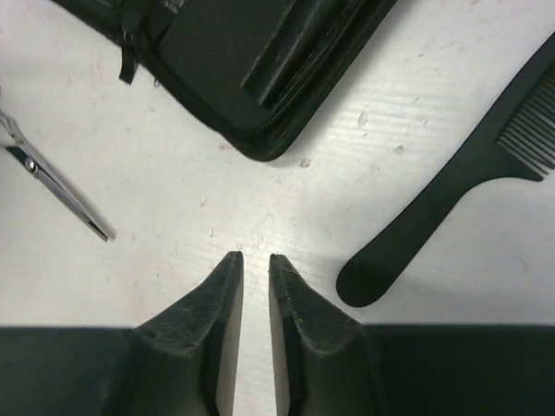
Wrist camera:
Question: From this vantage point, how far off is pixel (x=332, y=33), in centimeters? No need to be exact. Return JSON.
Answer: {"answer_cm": 17}

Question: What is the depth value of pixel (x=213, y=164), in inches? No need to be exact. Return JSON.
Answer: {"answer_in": 8}

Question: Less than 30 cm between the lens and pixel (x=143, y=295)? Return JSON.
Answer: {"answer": true}

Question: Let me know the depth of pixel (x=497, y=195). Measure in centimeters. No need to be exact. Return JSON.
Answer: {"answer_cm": 17}

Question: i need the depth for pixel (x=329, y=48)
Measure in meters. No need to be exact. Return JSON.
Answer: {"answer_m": 0.16}

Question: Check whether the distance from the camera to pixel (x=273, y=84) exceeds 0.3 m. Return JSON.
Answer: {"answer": false}

